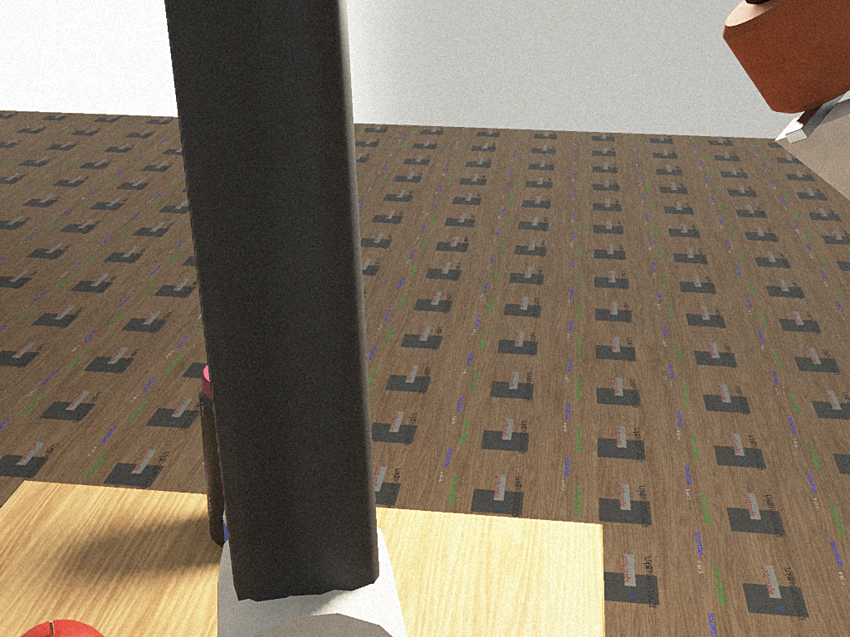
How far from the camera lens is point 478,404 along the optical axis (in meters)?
2.719

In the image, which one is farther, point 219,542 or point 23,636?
point 219,542

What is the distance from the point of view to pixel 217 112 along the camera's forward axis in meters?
0.492

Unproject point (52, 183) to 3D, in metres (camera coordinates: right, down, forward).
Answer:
(-1.423, -0.516, 4.387)

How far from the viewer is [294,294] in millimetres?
522

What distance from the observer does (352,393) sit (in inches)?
22.14

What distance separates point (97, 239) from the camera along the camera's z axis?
3.796 metres

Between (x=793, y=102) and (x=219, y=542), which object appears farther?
(x=219, y=542)

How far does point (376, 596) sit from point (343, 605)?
28 millimetres

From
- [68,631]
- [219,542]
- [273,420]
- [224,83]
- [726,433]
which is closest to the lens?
[224,83]

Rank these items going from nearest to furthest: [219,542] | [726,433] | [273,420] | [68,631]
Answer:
1. [273,420]
2. [68,631]
3. [219,542]
4. [726,433]

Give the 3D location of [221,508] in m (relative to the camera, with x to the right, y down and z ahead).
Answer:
(-0.165, 0.154, 0.930)

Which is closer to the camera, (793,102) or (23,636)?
(793,102)

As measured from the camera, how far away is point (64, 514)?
3.284 feet

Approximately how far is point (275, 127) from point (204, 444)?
482 millimetres

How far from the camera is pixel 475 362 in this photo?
293.2 centimetres

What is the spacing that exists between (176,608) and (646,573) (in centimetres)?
138.1

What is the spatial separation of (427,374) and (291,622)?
2296 mm

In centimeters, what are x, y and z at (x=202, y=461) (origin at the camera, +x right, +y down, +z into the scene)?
(-47.9, 30.8, 246.4)

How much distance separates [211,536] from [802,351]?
7.756 ft

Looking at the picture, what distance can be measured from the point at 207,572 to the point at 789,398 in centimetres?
211.5

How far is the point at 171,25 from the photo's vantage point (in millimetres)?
492

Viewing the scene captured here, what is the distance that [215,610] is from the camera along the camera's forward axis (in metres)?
0.879
